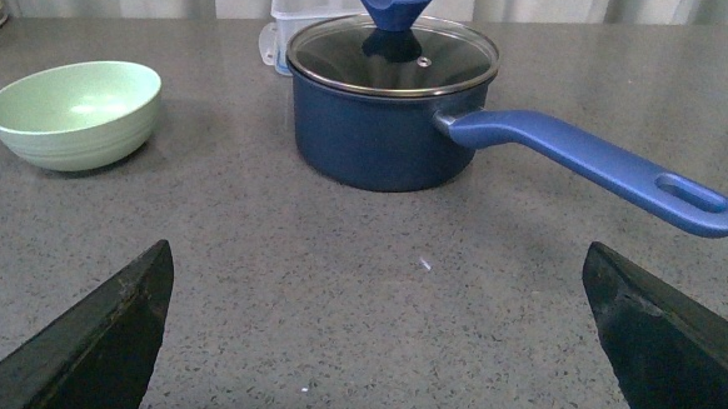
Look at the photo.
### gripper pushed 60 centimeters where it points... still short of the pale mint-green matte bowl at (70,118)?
nope

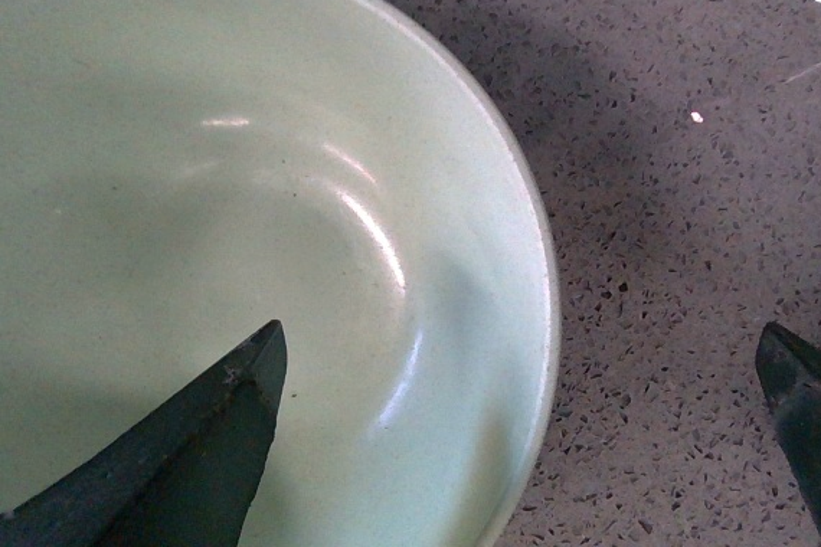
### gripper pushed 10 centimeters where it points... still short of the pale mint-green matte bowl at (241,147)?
nope

